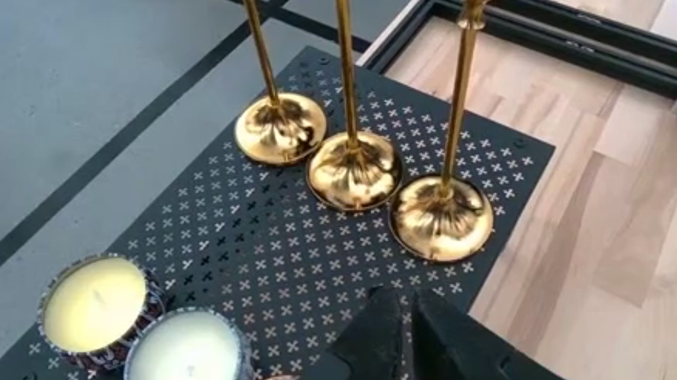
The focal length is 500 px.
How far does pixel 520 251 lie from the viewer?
1.506 feet

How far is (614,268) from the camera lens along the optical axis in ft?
1.45

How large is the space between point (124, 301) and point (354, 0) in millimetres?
1972

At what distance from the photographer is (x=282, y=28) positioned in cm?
197.7

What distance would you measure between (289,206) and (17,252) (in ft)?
4.75

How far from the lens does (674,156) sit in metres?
0.51

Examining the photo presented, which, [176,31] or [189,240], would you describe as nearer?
[189,240]

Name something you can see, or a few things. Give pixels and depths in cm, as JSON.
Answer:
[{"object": "black perforated shelf", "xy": [251, 255], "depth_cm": 32.1}, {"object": "scented candles", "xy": [96, 303], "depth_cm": 27.1}]

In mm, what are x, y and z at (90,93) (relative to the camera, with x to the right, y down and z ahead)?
(-875, -339, 1836)

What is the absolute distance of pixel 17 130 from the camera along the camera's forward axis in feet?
5.75

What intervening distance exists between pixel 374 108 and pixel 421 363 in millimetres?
311

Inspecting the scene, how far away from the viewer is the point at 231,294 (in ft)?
1.00

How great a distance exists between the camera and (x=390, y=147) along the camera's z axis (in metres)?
0.35

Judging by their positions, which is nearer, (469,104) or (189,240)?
(189,240)

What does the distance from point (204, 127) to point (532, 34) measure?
50.40 inches

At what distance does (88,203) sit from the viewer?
5.094 ft

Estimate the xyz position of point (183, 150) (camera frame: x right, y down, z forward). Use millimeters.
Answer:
(-497, -124, 1647)

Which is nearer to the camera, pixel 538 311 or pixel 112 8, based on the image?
pixel 538 311
